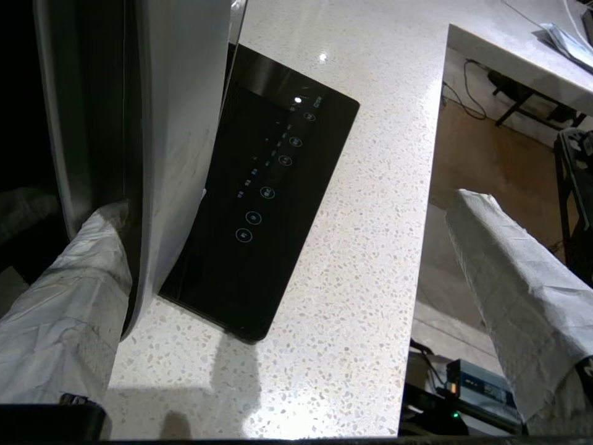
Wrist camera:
farther from camera (the spot at (377, 214) vs the spot at (411, 32))	The spot at (411, 32).
the spot at (298, 103) distance to camera	42.0 centimeters.
depth to the spot at (537, 137)	200.9 centimeters.
the spot at (258, 242) distance to camera	29.9 centimeters.
viewer distance to the spot at (426, 76)	55.8 centimeters.
the spot at (385, 330) depth (from camera)	29.3 centimeters.
